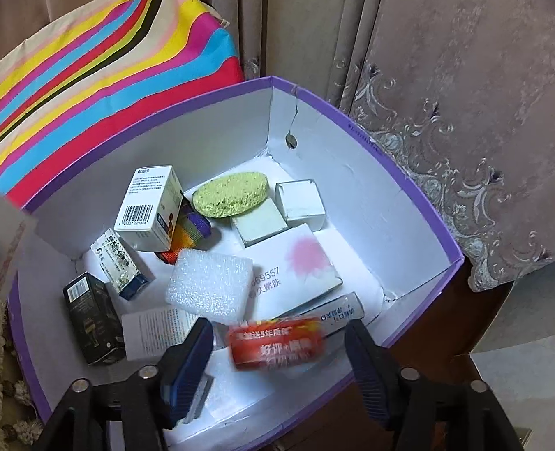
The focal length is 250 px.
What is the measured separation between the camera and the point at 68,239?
208 mm

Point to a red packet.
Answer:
(277, 343)

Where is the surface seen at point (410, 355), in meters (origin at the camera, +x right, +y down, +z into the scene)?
(0.426, 0.396, 0.640)

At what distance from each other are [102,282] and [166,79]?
0.24 m

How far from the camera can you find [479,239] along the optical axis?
64.1cm

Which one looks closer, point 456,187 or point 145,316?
point 145,316

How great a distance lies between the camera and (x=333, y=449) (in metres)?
0.52

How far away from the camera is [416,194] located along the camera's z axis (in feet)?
0.54

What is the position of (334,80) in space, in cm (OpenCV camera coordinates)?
(21.5, -55.9, 83.7)

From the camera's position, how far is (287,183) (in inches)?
10.04

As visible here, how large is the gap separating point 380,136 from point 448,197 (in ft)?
1.13

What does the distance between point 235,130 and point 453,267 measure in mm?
241

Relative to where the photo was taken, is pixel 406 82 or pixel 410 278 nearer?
pixel 410 278

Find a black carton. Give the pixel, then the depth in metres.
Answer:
[90,319], 0.169 metres

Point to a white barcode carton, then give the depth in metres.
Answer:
(150, 209), 0.184 metres

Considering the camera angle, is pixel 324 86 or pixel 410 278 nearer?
pixel 410 278

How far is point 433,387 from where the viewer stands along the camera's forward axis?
0.06 meters

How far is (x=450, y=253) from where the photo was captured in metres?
0.14

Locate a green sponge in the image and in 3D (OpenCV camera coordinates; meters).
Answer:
(230,193), at (-0.045, -0.031, 0.240)

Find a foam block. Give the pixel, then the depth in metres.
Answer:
(210,285), 0.175 metres

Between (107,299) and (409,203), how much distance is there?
28.4 centimetres

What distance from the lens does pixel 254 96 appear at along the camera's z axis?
0.764 ft
